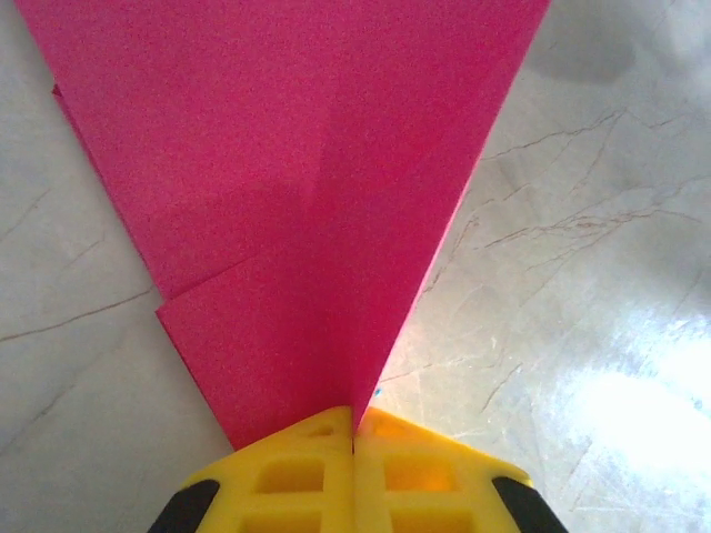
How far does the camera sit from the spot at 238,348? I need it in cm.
8.6cm

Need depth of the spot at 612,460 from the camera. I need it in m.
0.134m

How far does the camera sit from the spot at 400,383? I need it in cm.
10.3cm

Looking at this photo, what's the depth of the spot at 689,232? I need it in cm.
16.4cm

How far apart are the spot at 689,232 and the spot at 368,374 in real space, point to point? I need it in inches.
5.7in

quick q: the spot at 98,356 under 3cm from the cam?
no

